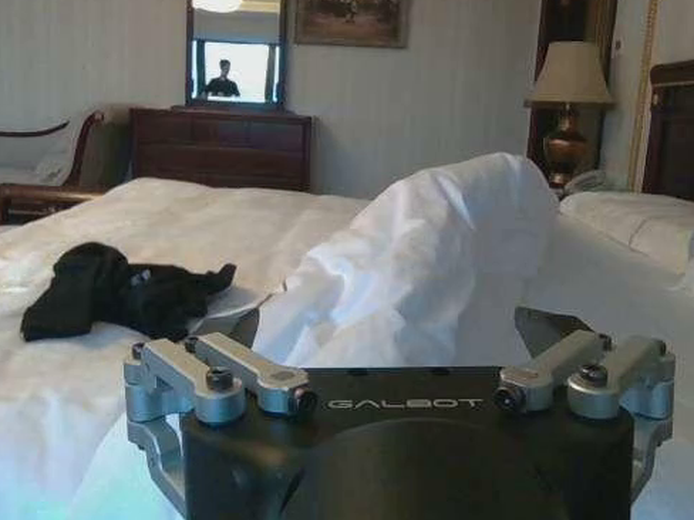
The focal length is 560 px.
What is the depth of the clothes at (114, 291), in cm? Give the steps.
Real span ≈ 26.7 cm
Edge pixels: (42, 292), (223, 290)
Span in the image = √((223 - 42)² + (292 - 290)²) = 181 px
Depth = focal length × real span / span in the image = 560 × 26.7 / 181 = 82.6 cm
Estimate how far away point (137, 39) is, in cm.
397.2
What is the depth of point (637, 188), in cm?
248.0
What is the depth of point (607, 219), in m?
1.870
